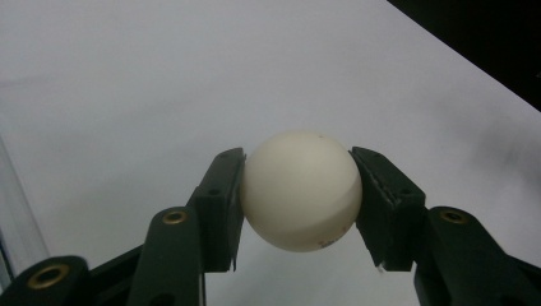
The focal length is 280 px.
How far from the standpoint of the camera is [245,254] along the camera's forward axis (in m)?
0.178

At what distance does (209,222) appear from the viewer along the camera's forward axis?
6.7 cm

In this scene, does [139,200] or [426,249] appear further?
[139,200]

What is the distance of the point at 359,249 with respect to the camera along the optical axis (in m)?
0.203

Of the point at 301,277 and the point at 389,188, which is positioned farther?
the point at 301,277

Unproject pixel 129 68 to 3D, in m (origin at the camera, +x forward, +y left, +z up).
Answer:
(0.236, 0.121, 0.073)

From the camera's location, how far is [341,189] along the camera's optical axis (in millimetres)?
72

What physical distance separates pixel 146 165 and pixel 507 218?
0.331m

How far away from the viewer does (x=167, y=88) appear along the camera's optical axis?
0.773 feet

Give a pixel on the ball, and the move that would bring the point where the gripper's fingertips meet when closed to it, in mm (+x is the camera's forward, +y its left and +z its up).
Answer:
(301,190), offset (-44, 2, -2)

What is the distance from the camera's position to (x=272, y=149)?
0.077 meters

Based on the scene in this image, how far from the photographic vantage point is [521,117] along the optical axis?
39.4cm

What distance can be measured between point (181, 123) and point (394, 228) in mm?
191

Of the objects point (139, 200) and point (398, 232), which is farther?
point (139, 200)

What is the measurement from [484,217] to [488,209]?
0.013 m

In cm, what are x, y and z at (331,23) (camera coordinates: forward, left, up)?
(38.8, -8.5, 18.3)

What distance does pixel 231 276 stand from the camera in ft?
0.551

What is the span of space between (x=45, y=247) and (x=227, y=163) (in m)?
0.136
